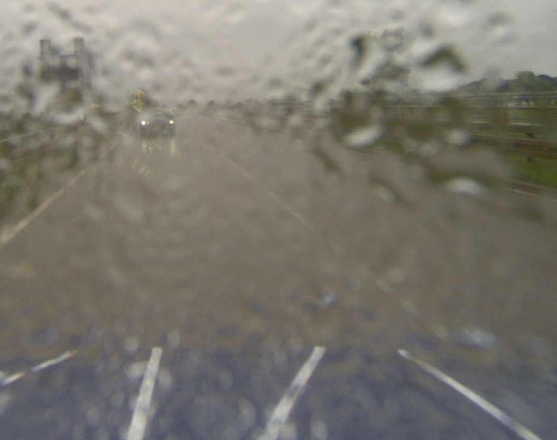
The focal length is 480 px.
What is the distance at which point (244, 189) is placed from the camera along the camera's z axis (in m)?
9.22

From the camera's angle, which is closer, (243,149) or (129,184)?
(129,184)

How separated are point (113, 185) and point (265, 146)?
328 inches

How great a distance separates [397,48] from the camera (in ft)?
108

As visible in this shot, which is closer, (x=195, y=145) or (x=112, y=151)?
(x=112, y=151)

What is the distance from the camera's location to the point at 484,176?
9.96m

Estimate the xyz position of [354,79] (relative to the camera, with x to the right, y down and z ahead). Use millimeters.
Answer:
(5121, -9616, 34252)

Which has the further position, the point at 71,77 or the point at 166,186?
the point at 71,77

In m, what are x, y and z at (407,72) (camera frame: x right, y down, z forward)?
(7.97, -9.40, 32.36)

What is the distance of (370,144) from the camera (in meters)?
14.9

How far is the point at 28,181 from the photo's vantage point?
8973 millimetres

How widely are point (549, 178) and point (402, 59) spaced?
25118 millimetres

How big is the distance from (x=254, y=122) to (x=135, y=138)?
10.5 meters

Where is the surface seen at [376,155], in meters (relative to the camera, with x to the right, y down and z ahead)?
(2.49, -1.76, 13.86)

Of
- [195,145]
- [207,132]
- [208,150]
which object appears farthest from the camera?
[207,132]

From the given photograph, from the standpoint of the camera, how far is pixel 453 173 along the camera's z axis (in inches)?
421

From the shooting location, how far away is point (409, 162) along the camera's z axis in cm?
1226

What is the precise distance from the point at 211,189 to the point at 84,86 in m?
18.4

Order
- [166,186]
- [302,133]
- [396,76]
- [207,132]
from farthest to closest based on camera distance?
1. [396,76]
2. [207,132]
3. [302,133]
4. [166,186]

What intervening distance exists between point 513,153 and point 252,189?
4.74 m

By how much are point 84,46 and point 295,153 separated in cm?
1541

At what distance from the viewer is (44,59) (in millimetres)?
23050

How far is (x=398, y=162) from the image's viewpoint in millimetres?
12545
